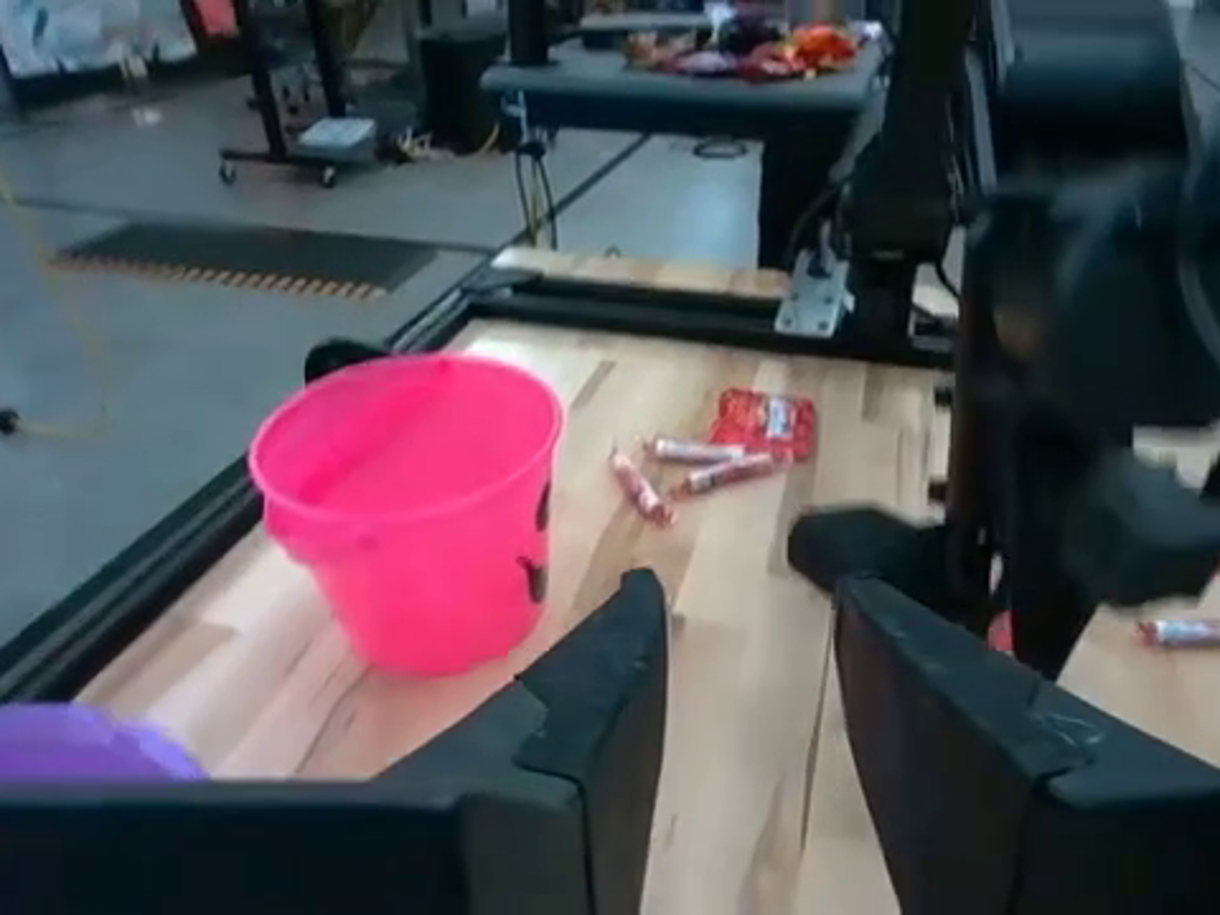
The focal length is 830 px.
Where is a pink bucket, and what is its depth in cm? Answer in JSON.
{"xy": [402, 453], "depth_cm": 47.0}
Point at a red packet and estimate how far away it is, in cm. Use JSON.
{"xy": [763, 420], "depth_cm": 61.1}
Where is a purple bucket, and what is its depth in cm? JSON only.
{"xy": [13, 745], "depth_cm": 23.6}
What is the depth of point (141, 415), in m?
2.269
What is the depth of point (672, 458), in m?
0.578
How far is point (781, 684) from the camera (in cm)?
41.3
